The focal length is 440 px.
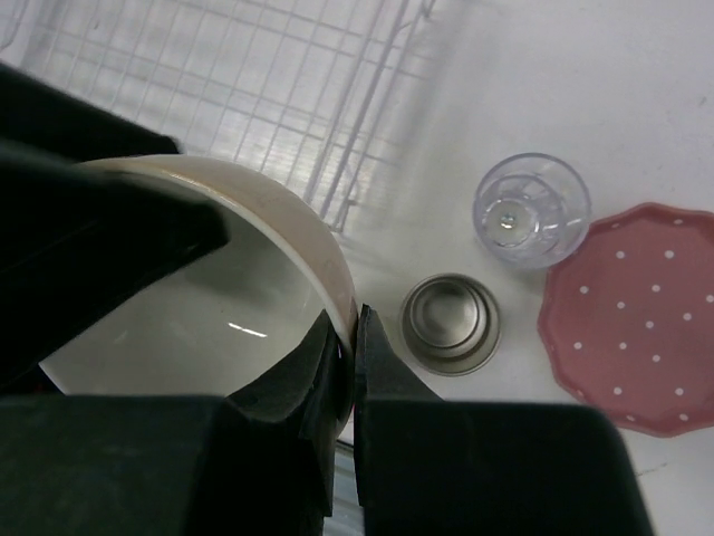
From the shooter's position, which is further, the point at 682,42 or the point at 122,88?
the point at 122,88

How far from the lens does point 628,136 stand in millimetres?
395

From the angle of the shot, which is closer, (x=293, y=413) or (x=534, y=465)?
(x=534, y=465)

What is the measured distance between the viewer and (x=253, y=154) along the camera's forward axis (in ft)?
1.432

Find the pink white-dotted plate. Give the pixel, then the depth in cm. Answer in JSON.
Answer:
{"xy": [630, 324], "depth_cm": 38.4}

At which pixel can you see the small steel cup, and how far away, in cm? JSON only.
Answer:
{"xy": [449, 322], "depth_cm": 37.1}

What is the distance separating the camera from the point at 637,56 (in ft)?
1.295

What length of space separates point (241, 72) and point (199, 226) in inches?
14.20

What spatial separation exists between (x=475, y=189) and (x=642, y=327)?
0.626 ft

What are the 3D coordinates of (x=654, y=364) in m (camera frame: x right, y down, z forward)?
(0.254, 0.087, 0.381)

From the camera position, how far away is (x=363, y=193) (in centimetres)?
42.3

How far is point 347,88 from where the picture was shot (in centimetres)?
42.6

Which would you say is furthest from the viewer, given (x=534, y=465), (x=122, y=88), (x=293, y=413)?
(x=122, y=88)

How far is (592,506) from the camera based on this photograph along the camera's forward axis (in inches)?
1.14

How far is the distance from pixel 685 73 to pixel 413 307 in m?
0.325

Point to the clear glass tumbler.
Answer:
(532, 208)

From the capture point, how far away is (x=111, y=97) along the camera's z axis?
0.455 meters

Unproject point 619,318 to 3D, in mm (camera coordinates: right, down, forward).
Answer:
(225, 47, 385)

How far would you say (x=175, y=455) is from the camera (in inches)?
1.23

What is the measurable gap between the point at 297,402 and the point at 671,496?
462mm
